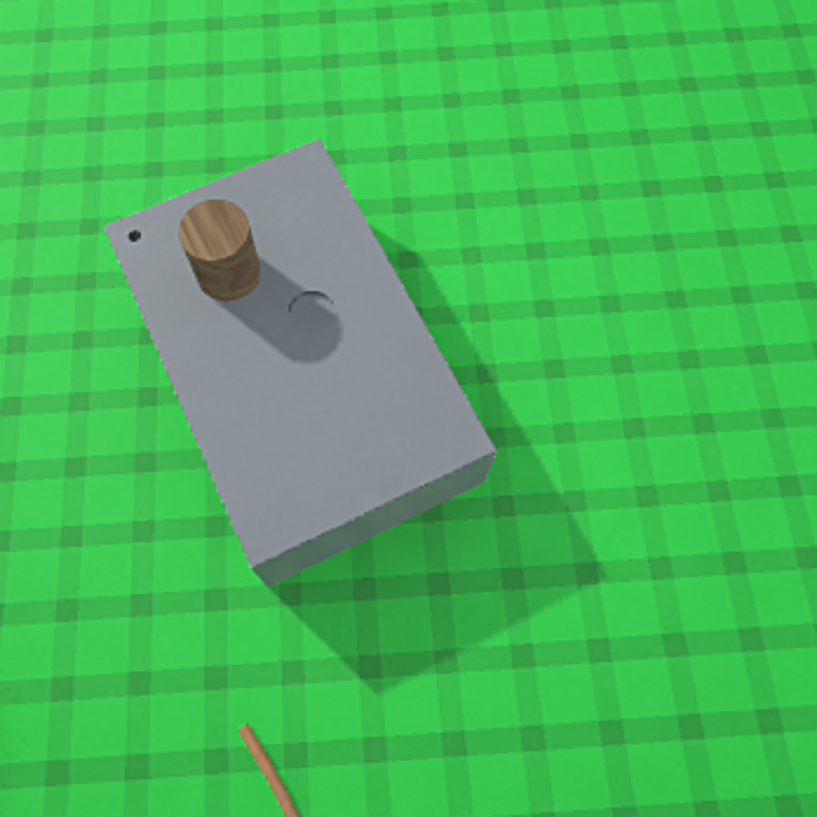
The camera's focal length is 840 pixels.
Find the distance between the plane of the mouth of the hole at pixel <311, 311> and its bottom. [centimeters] 0.3
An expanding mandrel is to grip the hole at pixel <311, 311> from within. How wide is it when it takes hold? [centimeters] 2.2
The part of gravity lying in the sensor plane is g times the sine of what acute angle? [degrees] 20
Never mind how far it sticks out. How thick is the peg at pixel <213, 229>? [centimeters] 3.1
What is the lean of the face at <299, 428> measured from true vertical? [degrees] 90
